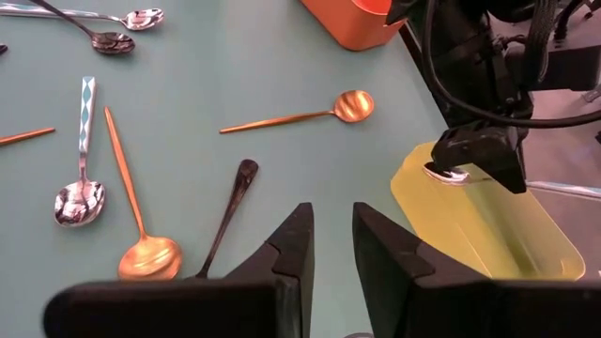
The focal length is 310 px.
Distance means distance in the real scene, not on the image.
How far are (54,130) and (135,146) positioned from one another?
7.6 centimetres

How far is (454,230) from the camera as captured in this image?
11.80 inches

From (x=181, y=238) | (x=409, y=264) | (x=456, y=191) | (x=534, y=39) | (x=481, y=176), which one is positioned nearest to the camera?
(x=409, y=264)

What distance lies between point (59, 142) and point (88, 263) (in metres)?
0.128

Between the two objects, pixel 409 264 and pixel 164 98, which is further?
pixel 164 98

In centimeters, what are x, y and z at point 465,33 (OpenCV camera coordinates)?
(13.9, -11.2, 25.3)

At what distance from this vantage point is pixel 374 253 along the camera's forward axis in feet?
0.261

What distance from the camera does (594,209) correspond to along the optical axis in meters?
1.804

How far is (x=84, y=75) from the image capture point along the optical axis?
34.1 centimetres

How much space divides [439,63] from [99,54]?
0.377 metres

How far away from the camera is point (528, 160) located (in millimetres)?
1867

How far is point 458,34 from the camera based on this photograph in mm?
254

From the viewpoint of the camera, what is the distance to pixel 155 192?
0.980 feet

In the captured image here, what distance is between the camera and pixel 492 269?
0.357m

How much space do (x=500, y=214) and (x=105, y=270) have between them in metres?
0.434

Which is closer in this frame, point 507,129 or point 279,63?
point 507,129

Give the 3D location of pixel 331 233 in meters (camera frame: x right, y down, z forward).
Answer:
(0.035, 0.071, 0.329)

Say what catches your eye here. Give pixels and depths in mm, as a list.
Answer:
- black spoon [230,211]: 304 mm
